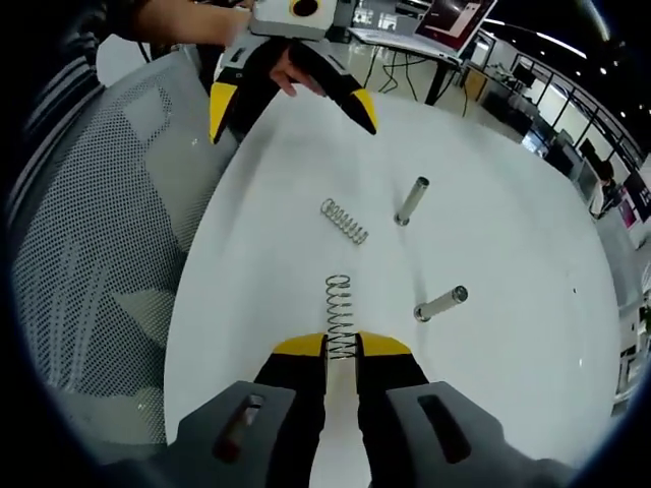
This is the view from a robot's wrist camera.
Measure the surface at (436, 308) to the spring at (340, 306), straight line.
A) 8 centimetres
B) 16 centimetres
A) 8 centimetres
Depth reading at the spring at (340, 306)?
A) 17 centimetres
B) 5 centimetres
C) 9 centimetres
A) 17 centimetres
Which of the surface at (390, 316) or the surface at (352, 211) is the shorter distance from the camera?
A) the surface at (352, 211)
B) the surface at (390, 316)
B) the surface at (390, 316)
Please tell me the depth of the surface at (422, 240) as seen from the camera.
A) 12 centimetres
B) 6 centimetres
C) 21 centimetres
C) 21 centimetres
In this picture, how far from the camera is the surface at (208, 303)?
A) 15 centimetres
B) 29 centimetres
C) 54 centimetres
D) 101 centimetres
A) 15 centimetres
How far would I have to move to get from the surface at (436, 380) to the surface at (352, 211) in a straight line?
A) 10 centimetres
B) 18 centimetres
B) 18 centimetres
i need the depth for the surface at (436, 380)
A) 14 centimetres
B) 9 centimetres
A) 14 centimetres
